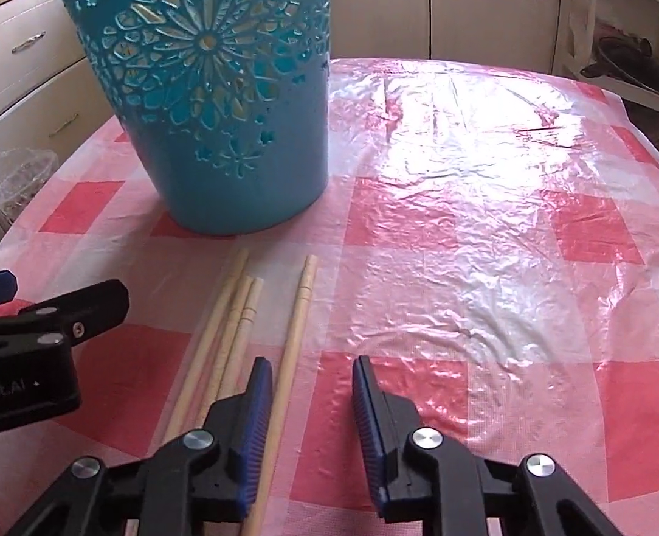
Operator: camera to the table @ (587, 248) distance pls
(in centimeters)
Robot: ~15.9 cm
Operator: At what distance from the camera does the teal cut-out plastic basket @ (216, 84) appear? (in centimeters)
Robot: ~12.4 cm
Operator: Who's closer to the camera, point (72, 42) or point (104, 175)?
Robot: Point (104, 175)
